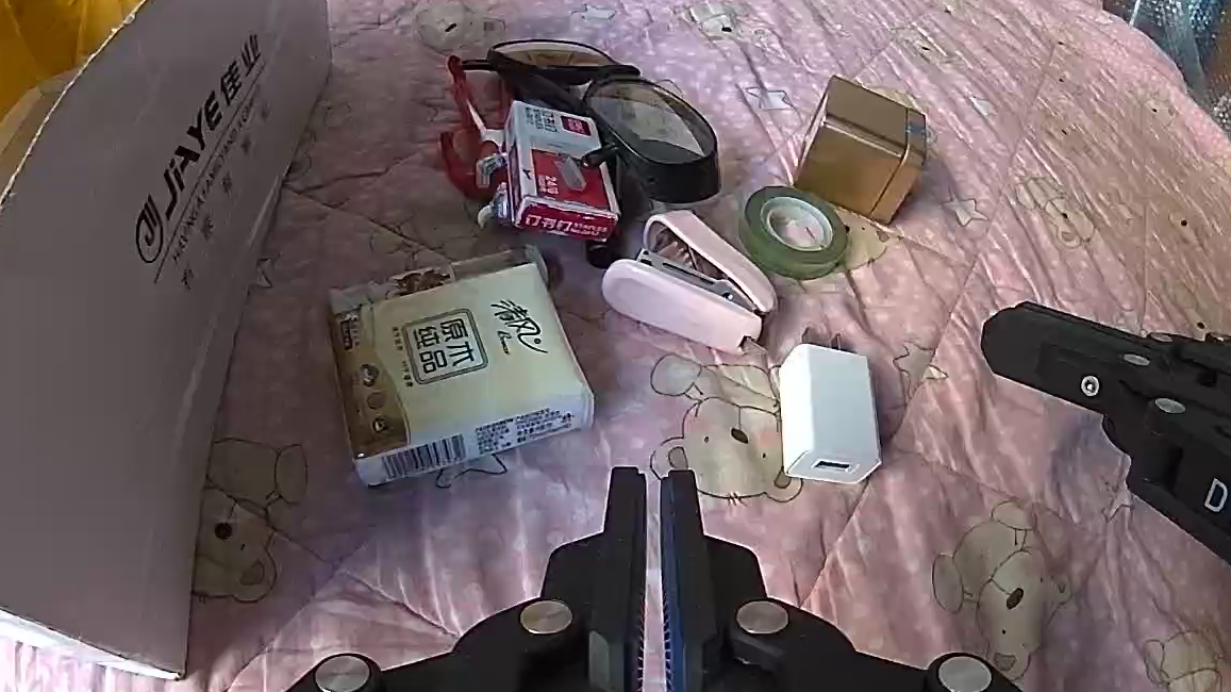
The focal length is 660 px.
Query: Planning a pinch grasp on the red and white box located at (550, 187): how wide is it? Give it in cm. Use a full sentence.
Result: The red and white box located at (550, 187) measures 4.0 cm across.
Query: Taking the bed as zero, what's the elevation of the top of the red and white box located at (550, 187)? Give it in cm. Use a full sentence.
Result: The top of the red and white box located at (550, 187) is 3.0 cm above the bed.
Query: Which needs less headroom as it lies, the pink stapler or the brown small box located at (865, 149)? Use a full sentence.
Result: Of the pink stapler and the brown small box located at (865, 149), the pink stapler is less tall.
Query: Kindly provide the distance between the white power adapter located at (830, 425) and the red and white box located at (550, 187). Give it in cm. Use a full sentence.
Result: The Euclidean distance from the white power adapter located at (830, 425) to the red and white box located at (550, 187) measures 13.0 cm.
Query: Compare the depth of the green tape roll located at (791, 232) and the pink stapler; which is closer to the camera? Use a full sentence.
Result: In this photo, of the green tape roll located at (791, 232) and the pink stapler, the one closer to the camera is the pink stapler.
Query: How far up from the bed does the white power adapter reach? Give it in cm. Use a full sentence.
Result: As it sits, the white power adapter is 1.6 cm tall.
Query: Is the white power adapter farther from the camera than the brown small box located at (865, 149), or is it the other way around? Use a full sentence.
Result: Between the brown small box located at (865, 149) and the white power adapter, the one that lies farther from the camera is the brown small box.
